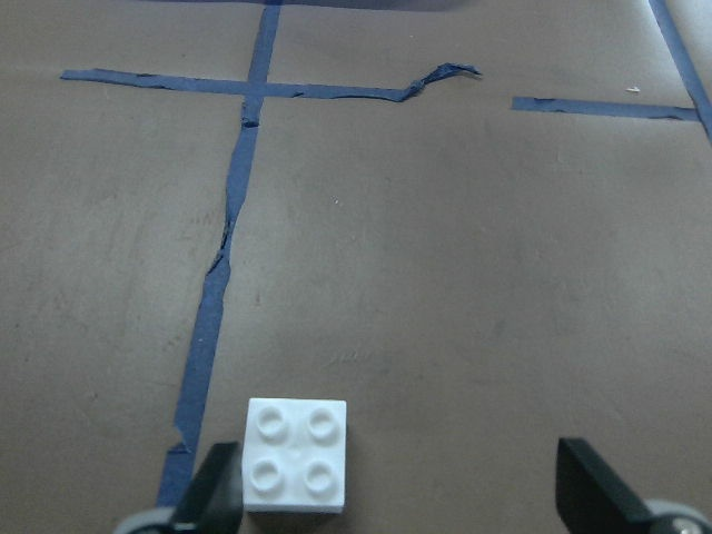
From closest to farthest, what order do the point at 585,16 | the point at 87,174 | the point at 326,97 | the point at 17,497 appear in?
1. the point at 17,497
2. the point at 87,174
3. the point at 326,97
4. the point at 585,16

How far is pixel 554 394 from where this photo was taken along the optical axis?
0.192 metres

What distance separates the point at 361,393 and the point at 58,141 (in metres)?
0.189

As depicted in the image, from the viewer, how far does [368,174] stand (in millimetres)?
243

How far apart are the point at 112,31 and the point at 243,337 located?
0.208 m

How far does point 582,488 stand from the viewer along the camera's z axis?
0.129 meters

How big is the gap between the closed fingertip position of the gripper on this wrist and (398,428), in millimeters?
24

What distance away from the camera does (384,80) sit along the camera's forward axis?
0.912ft

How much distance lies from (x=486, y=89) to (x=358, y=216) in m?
0.110

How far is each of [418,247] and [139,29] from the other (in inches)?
8.24

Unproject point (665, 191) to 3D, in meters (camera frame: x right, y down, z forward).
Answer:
(0.145, -0.034, 0.245)

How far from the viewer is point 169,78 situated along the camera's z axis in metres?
0.272

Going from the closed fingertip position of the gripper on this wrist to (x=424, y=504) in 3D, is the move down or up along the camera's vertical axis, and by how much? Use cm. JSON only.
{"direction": "down", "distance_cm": 2.0}

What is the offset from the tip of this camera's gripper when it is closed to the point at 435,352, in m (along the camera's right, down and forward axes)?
(0.017, -0.026, 0.039)

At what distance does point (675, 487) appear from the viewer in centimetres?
17.6

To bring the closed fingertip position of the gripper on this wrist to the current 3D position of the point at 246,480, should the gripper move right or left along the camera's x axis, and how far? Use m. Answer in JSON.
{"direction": "left", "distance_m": 0.045}

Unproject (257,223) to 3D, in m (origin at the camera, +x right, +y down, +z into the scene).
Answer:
(-0.046, -0.018, 0.227)

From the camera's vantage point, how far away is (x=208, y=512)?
11.4 cm

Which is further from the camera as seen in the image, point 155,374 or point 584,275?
point 584,275

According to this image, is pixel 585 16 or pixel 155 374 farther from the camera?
pixel 585 16

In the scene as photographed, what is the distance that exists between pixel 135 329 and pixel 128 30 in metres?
0.189

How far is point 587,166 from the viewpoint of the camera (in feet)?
0.824

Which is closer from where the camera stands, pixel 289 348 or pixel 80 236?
pixel 289 348

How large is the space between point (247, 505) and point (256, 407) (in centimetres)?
2.9

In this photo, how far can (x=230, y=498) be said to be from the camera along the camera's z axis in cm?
13.4

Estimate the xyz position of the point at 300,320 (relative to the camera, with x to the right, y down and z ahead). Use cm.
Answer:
(-2.4, 2.3, 20.3)

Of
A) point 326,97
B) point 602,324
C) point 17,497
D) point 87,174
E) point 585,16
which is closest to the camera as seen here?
point 17,497
